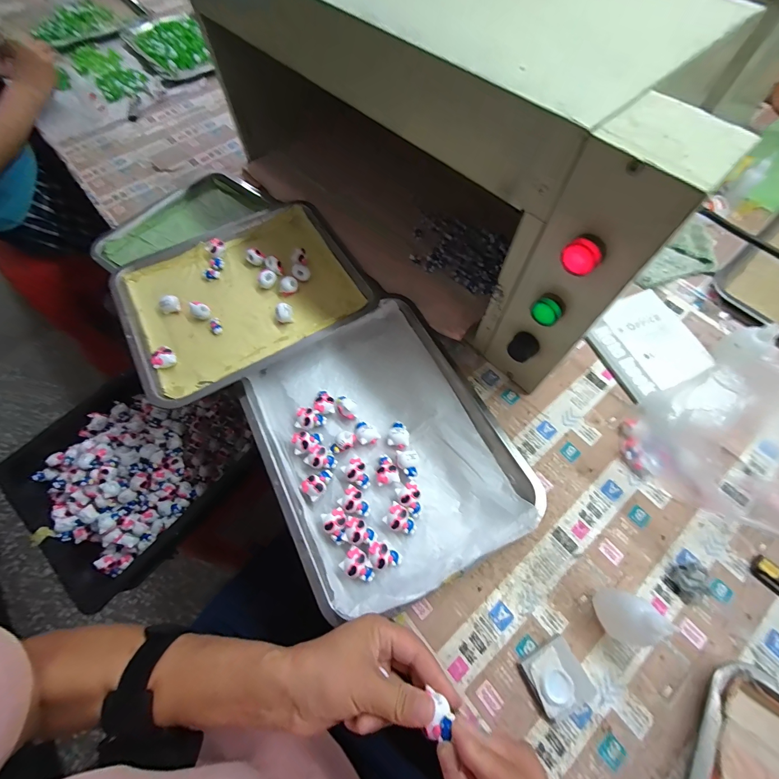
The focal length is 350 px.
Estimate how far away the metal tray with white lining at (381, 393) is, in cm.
40.7
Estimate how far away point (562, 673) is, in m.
0.312
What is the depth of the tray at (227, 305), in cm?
48.6
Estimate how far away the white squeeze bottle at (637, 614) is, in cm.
31.7
